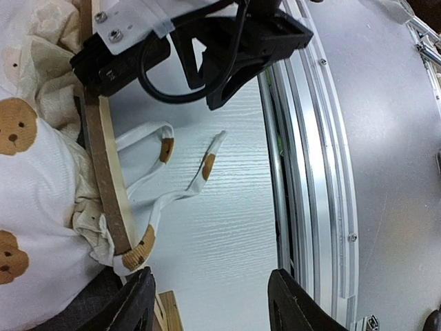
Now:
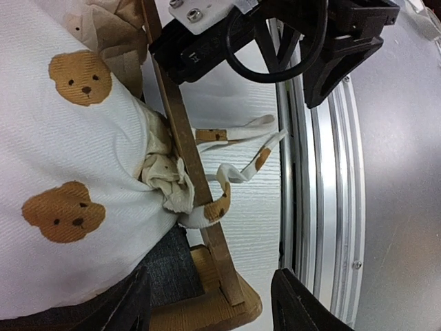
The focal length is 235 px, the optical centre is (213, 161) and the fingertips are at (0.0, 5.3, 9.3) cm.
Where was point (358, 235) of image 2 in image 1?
[350, 209]
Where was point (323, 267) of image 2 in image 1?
[320, 248]
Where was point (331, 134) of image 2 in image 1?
[314, 116]
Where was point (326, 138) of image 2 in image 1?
[310, 124]
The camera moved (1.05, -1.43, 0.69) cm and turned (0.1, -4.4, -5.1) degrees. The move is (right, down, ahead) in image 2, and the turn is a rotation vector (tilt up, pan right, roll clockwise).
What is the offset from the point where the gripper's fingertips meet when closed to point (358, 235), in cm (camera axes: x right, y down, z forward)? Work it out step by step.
Match in image 1: (350, 209)
Lens distortion: too large to triangulate
Depth by eye ≈ 24.2 cm
Right of the camera ≈ 17.9 cm
Down from the camera ≈ 9.1 cm
From the fingertips = (right, down, depth) - fingertips = (17.9, 9.1, 24.2) - (0.0, 5.3, 9.3) = (17.9, 3.8, 14.9) cm
Would closing now pinch that exact spot? no
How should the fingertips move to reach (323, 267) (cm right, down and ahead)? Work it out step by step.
Match in image 1: (320, 248)
Lens distortion: too large to triangulate
Depth by eye ≈ 23.2 cm
Right of the camera ≈ 12.6 cm
Down from the camera ≈ 12.1 cm
From the fingertips = (right, down, depth) - fingertips = (12.6, 12.1, 23.2) - (0.0, 5.3, 9.3) = (12.6, 6.8, 13.9) cm
Would closing now pinch that exact spot? no
